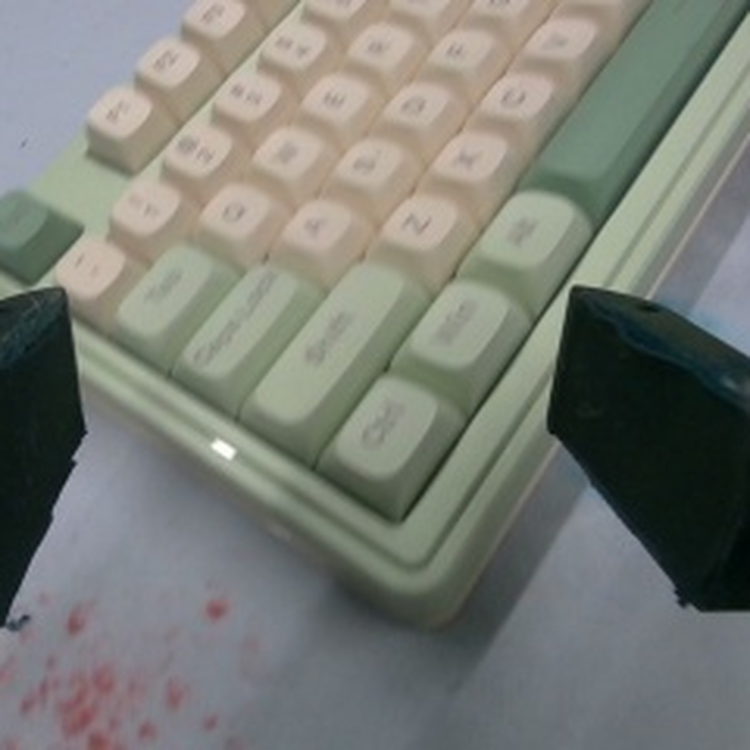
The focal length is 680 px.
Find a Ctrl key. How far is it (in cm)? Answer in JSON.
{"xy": [26, 232], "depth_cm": 15.7}
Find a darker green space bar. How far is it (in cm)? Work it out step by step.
Position in the image: (595, 151)
Endpoints: (605, 71), (672, 117)
Size in the image = √((672 − 605)² + (117 − 71)²) = 81 px
Physical size ≈ 1.7 cm
Depth = focal length × physical size ÷ size in the image = 680 × 1.7 ÷ 81 = 14.3 cm
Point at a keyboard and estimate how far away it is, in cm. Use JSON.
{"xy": [320, 217], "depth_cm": 14.2}
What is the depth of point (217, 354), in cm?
13.2
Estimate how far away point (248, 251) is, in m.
0.145
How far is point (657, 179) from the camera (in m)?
0.134
